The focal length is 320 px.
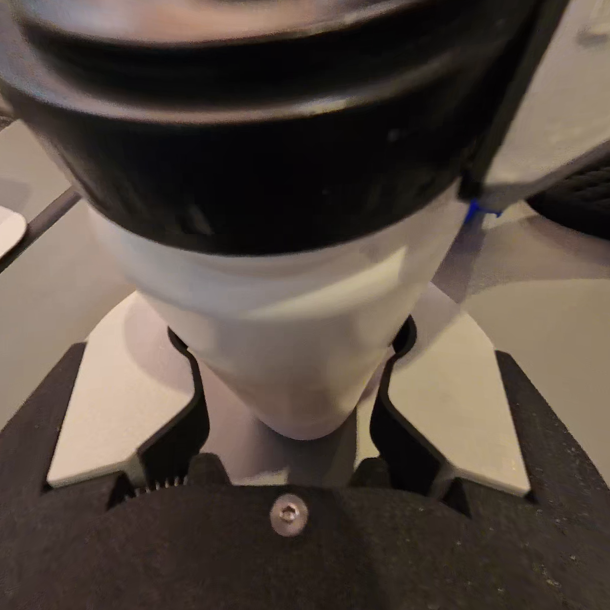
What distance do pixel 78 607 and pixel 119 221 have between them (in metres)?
0.050

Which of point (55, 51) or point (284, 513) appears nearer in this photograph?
point (55, 51)

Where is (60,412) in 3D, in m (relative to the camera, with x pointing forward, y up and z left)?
(0.067, -0.022, 0.052)

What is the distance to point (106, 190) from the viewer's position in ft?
0.131

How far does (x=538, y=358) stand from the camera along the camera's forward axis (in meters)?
0.230

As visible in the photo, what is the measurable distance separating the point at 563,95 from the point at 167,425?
77mm

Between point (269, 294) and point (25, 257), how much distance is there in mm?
334

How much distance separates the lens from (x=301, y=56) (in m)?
0.030

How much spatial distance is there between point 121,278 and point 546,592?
0.959ft

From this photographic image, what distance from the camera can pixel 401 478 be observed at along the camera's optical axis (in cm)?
7.5

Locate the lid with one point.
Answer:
(241, 137)

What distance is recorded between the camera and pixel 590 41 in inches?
1.11

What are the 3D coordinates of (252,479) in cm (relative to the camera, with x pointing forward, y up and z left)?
(19.7, -10.3, 3.2)

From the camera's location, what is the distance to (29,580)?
1.77 inches

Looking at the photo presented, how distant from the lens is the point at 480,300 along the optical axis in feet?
0.824

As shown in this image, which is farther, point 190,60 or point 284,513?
point 284,513

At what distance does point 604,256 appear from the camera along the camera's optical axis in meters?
0.268
